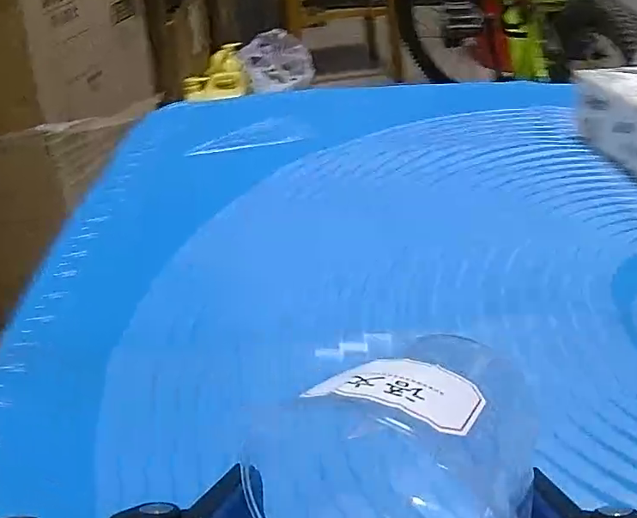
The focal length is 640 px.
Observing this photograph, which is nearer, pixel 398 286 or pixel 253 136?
pixel 398 286

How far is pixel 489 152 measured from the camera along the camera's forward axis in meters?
0.402

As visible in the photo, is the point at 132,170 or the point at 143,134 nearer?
the point at 132,170

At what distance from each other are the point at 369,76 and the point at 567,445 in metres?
1.955

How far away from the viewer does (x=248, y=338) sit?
26.2 cm

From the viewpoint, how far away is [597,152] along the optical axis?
39.6 centimetres

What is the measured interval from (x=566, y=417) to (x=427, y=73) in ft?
5.596

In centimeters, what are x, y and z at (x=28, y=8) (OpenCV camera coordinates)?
(-39.3, -34.1, 75.5)

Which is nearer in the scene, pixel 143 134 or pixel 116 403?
pixel 116 403

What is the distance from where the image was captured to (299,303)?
0.918 ft

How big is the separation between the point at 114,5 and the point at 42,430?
940mm

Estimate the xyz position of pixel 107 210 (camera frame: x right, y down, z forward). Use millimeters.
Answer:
(-129, -31, 378)

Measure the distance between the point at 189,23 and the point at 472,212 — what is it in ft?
4.369

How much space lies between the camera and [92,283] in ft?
1.014

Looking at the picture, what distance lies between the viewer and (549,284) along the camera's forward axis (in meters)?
0.276

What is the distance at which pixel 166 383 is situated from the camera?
243 mm

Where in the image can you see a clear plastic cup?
(390,479)

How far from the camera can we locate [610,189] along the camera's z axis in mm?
350
